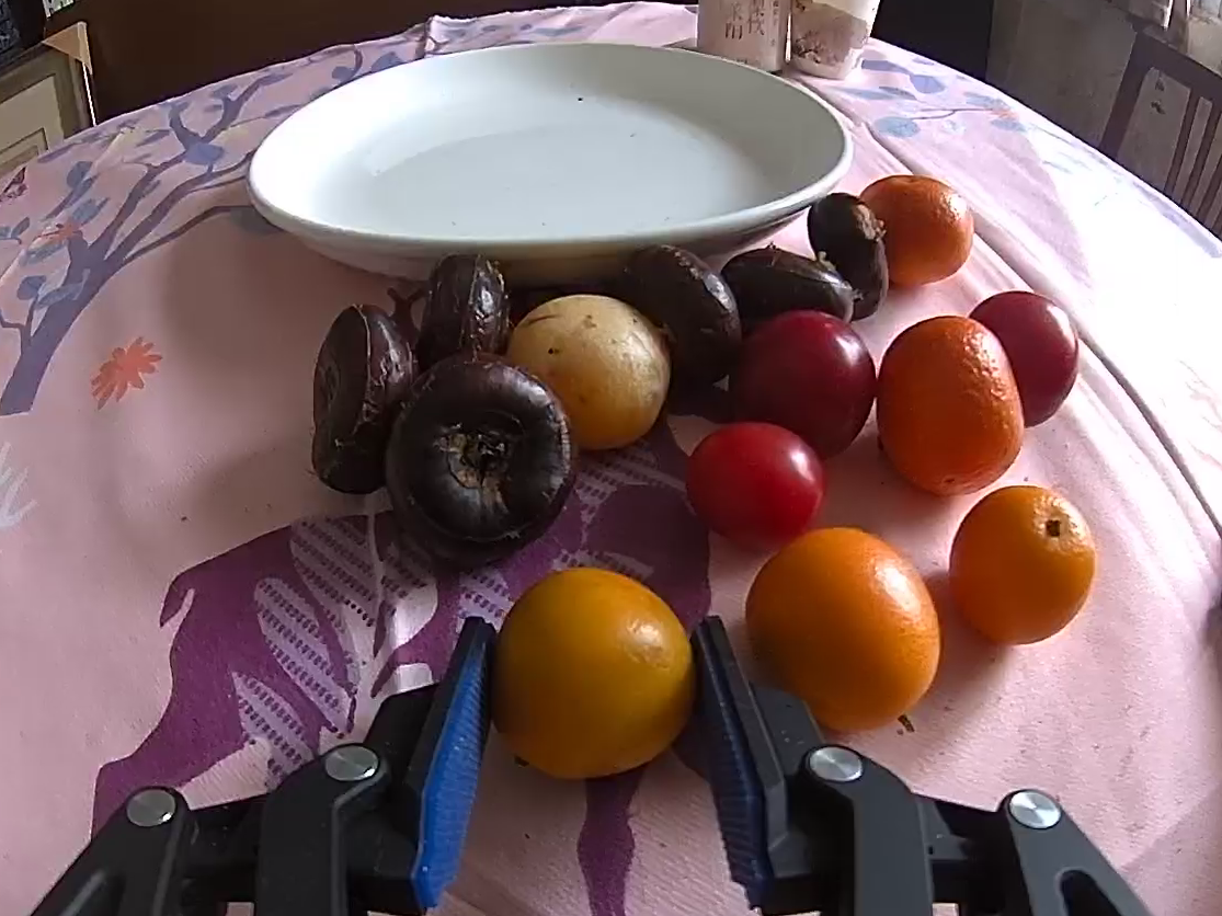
[request] In a top-to-bottom list of what's in the photo, would the yellow fruit seen at x=596, y=673 be placed after the dark wrinkled fruit seen at x=365, y=371?
[reply] yes
[request] Of the dark round fruit seen at x=669, y=283 and the yellow fruit seen at x=596, y=673, is the dark round fruit seen at x=669, y=283 the one that isn't nearer the camera?
[reply] yes
[request] If the dark round fruit seen at x=669, y=283 and the dark wrinkled fruit seen at x=365, y=371 traded places, would the dark round fruit seen at x=669, y=283 end up to the right or left of the dark wrinkled fruit seen at x=365, y=371?
[reply] left
[request] If a bug swapped left and right in a detector, which object would it wrongly call the left one, the dark wrinkled fruit seen at x=365, y=371 or the dark round fruit seen at x=669, y=283?
[reply] the dark round fruit
